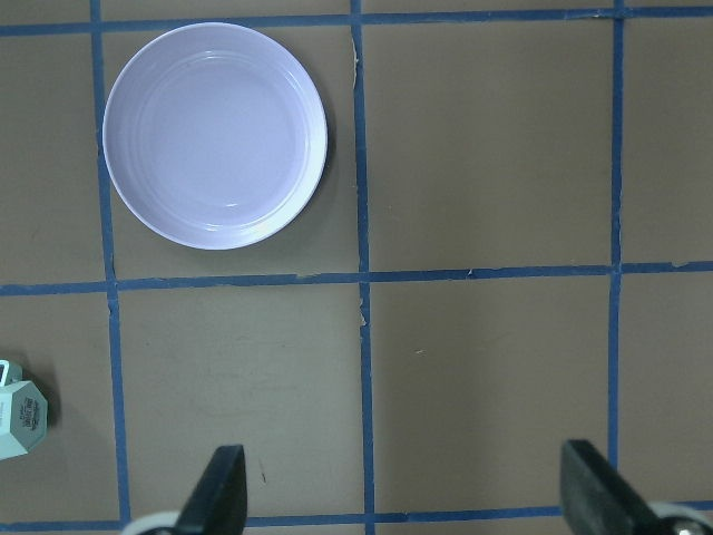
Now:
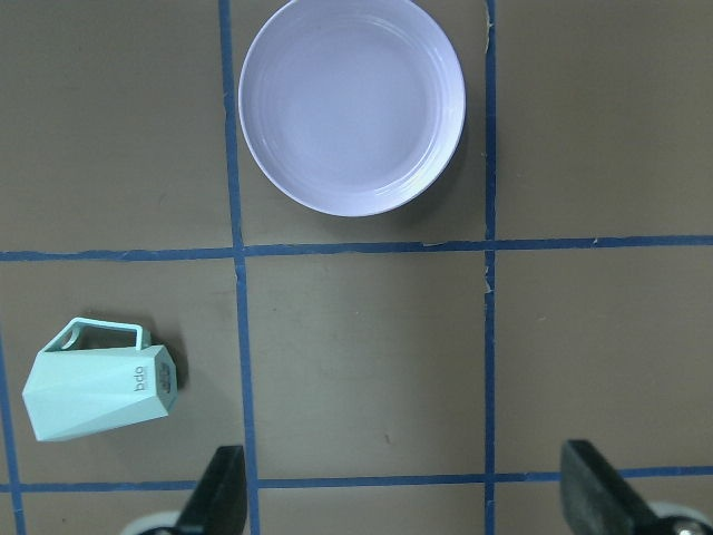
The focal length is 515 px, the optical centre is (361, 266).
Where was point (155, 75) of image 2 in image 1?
[29, 112]
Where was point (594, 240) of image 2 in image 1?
[468, 271]
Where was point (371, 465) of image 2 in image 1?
hidden
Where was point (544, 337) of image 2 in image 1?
[422, 370]
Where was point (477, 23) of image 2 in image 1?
[345, 59]
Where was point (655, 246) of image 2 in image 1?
[532, 278]
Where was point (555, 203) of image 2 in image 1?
[428, 235]
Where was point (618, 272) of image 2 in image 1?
[495, 304]
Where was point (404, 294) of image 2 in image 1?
[279, 328]
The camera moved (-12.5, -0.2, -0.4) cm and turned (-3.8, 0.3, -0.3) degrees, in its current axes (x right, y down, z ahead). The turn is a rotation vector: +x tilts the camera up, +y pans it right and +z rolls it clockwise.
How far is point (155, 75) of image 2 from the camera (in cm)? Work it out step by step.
Match in image 1: (29, 112)
Lens distortion: small
With the camera's turn undone = (29, 112) rotated by (3.8, -0.3, 0.3) degrees = (18, 72)
Disparity in x = 18 - 155 = -137 px
Pixels from centre = 18 - 361 = -343 px
Depth = (focal length × move right - pixels from centre × move ahead) / disparity = (515 × (-12.5) - (-343) × (-0.4)) / (-137) = (-6437.5 - 137.2) / (-137) = -6574.7 / (-137) = 48.0 cm
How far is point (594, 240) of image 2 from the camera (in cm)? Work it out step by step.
Match in image 1: (468, 271)
Lens distortion: small
With the camera's turn undone = (468, 271) rotated by (3.8, -0.3, 0.3) degrees = (465, 237)
Disparity in x = 465 - 594 = -129 px
Pixels from centre = 465 - 361 = 104 px
Depth = (focal length × move right - pixels from centre × move ahead) / disparity = (515 × (-12.5) - 104 × (-0.4)) / (-129) = (-6437.5 - (-41.6)) / (-129) = -6395.9 / (-129) = 49.6 cm
